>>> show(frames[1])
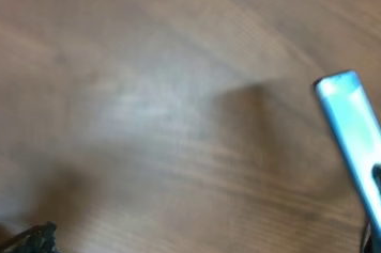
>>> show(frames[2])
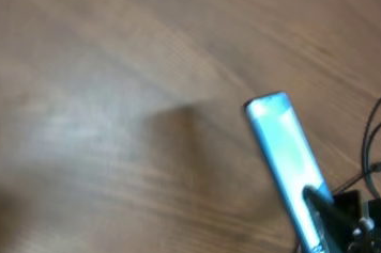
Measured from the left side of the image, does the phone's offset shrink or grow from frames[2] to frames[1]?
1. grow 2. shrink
1
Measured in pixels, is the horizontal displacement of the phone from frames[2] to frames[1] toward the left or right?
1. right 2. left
1
